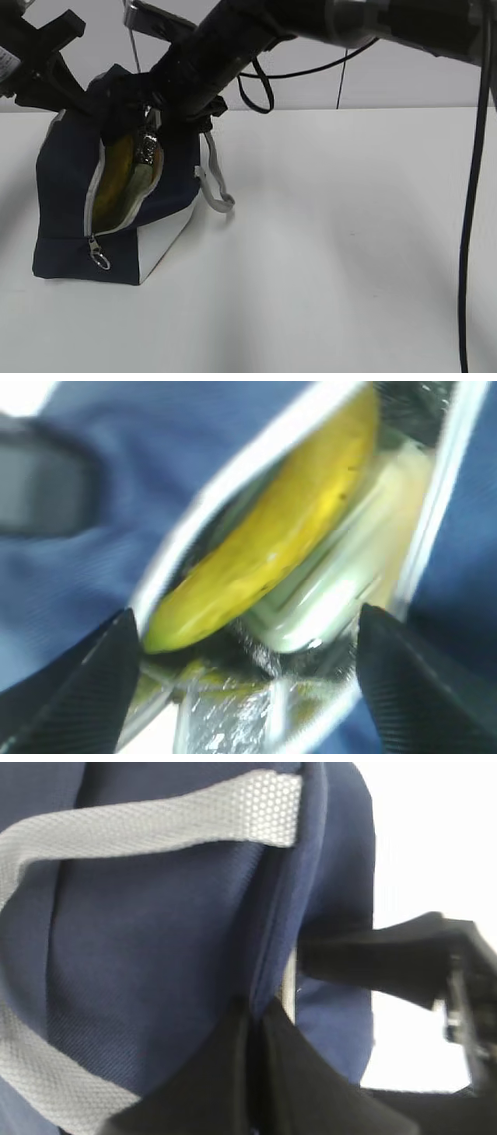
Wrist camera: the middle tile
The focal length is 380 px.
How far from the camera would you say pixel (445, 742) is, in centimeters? roughly 7.1 cm
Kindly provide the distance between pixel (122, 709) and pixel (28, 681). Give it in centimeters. roughly 3.3 cm
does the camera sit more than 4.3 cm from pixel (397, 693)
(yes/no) yes
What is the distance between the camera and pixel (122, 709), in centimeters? roughly 10.6 cm
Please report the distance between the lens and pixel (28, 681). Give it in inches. roughly 3.1 in
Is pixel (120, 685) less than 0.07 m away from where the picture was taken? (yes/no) no
